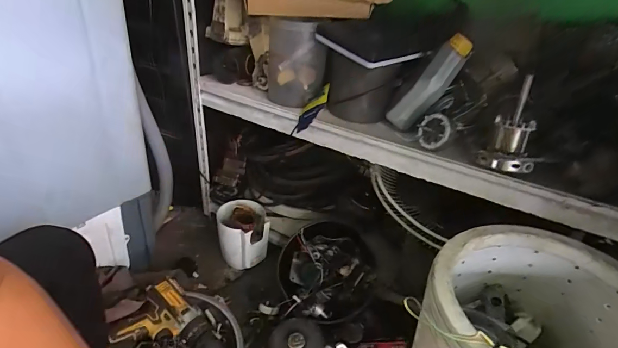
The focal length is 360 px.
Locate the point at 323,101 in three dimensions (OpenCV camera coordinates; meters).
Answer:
(0.030, -0.152, 0.749)

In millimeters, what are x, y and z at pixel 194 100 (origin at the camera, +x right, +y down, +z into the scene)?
(-296, -188, 920)

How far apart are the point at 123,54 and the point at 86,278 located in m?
0.385

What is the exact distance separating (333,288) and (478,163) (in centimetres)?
39.6

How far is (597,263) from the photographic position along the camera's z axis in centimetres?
49.5

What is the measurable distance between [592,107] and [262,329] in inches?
30.10

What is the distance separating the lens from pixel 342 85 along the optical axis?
0.761 metres

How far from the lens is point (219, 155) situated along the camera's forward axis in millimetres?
1092

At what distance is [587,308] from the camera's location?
0.541 metres

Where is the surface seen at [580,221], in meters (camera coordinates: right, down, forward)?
(0.428, 0.074, 0.562)

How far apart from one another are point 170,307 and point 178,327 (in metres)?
0.040

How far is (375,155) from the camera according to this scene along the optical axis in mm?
714

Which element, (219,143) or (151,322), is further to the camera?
(219,143)

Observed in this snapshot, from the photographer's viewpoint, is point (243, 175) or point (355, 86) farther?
point (243, 175)

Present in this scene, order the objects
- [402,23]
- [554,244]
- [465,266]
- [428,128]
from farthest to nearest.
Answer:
[402,23], [428,128], [465,266], [554,244]

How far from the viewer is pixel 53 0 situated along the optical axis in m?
0.490

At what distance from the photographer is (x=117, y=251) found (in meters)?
0.778

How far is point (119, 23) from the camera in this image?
0.603m

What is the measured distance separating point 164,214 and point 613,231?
106.8cm

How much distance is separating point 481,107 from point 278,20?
43.7cm

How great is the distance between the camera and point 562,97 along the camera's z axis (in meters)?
0.676

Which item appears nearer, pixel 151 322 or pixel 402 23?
pixel 151 322

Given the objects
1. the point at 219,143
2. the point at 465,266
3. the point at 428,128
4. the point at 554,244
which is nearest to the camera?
the point at 554,244
